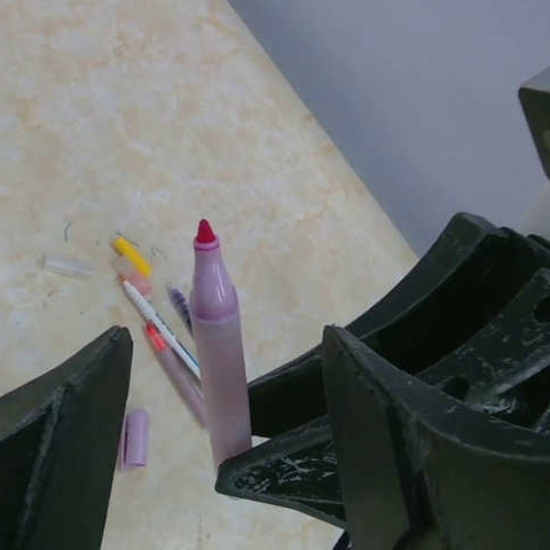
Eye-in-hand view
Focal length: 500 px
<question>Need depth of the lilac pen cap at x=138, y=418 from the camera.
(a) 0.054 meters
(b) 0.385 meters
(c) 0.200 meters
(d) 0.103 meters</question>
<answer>b</answer>
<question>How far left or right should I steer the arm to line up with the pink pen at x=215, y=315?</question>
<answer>Left 0.003 meters</answer>
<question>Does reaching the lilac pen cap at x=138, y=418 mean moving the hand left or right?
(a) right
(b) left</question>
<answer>b</answer>
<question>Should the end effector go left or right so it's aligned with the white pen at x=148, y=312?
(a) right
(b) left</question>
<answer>b</answer>
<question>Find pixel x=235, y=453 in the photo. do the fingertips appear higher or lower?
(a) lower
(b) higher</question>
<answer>b</answer>
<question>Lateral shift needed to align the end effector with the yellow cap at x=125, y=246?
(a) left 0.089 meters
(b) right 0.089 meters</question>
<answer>a</answer>
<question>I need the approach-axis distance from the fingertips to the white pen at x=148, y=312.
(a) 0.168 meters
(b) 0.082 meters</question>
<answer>a</answer>
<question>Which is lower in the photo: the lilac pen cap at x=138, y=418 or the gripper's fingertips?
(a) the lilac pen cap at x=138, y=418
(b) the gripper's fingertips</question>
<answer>a</answer>
